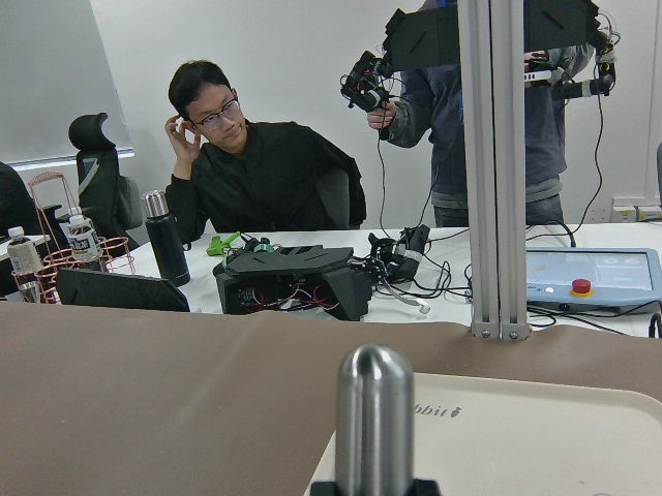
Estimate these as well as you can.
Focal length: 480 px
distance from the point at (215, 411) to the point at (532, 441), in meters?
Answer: about 0.343 meters
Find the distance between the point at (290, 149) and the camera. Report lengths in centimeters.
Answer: about 157.8 centimeters
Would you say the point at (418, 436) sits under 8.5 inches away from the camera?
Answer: no
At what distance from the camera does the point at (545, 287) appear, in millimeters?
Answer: about 882 millimeters
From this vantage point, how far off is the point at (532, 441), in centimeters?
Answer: about 44.7 centimeters
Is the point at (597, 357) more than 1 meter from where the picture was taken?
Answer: no
